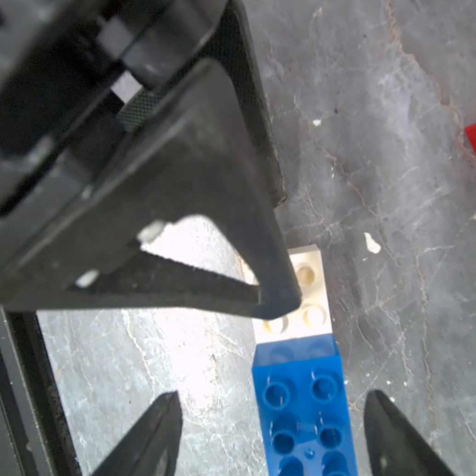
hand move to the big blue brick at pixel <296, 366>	0.8 centimetres right, then 0.1 centimetres up, then 1.4 centimetres forward
